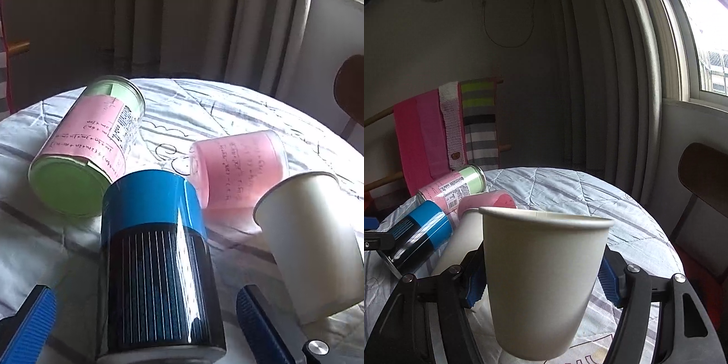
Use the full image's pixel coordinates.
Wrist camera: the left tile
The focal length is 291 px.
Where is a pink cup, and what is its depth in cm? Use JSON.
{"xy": [238, 171], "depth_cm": 20.2}
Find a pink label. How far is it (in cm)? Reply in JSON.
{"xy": [87, 147], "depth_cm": 18.7}
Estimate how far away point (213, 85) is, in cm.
39.7
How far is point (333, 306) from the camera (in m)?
0.133
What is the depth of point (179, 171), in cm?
26.3
